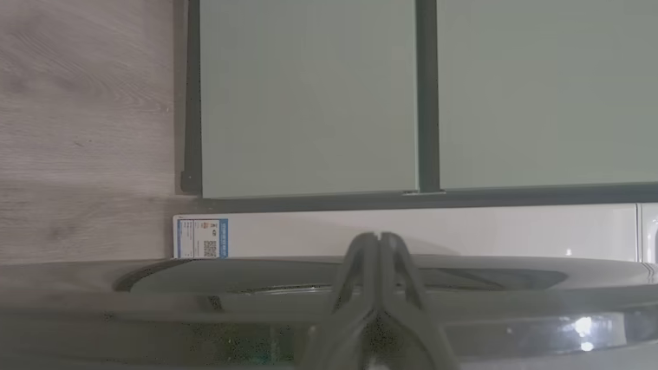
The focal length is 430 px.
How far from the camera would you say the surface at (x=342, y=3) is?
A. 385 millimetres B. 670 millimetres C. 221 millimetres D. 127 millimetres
B

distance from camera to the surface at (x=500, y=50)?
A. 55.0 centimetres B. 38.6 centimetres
A

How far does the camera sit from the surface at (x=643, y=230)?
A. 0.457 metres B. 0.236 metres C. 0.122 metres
A

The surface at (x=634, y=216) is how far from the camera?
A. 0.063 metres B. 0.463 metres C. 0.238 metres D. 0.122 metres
B

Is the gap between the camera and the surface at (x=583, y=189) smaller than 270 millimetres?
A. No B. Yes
A

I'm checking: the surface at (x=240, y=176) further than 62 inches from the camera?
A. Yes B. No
B

